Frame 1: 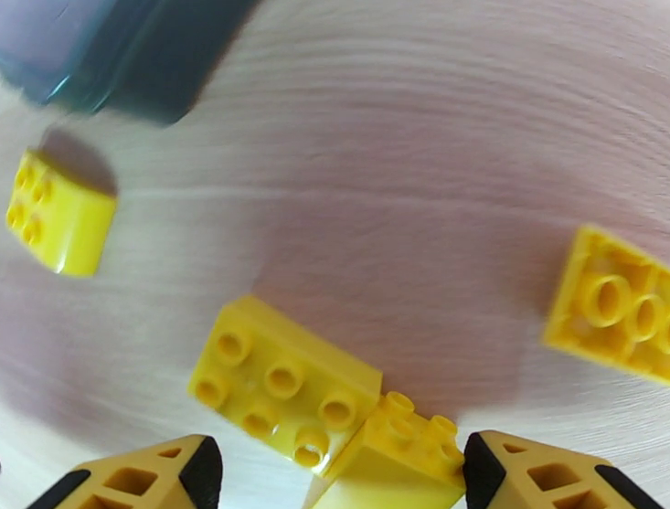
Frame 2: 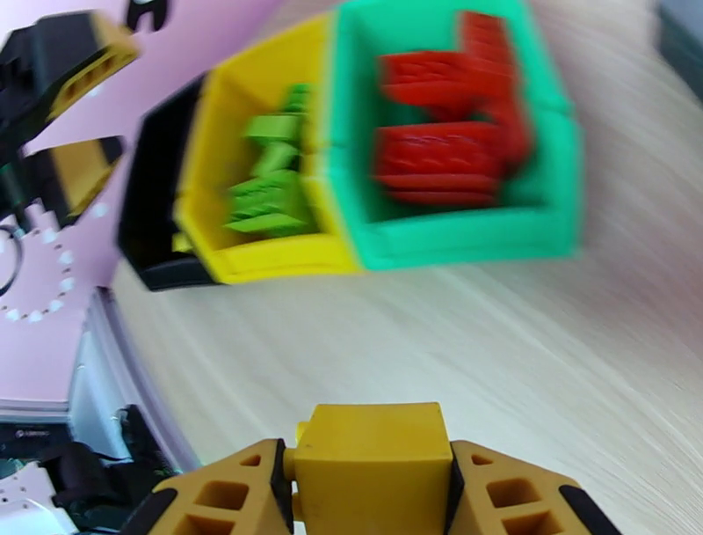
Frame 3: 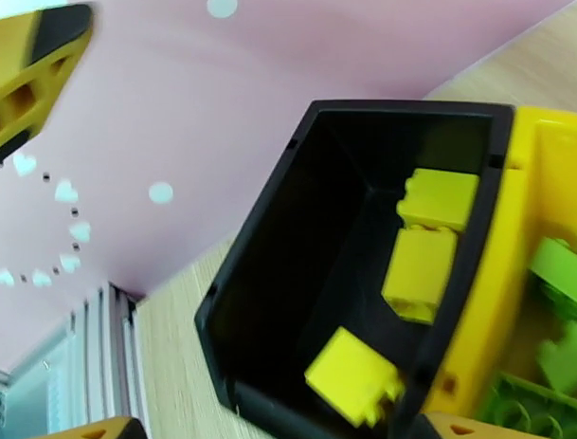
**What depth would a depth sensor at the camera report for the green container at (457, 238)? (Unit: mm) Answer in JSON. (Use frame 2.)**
{"value_mm": 185}

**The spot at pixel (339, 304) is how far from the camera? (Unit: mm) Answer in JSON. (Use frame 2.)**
{"value_mm": 256}

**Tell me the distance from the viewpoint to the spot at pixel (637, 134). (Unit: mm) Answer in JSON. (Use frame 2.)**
{"value_mm": 176}

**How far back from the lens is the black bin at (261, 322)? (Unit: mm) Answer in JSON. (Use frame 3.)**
{"value_mm": 212}

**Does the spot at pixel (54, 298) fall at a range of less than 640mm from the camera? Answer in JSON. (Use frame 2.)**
{"value": true}

